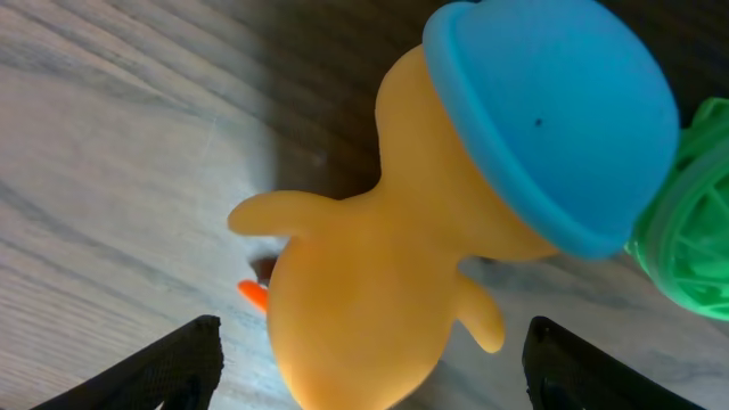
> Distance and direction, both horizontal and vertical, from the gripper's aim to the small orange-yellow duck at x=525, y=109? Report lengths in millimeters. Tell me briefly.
Go 24 mm to the right and 61 mm up.
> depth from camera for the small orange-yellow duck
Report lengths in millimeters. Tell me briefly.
Roughly 52 mm from the viewpoint.
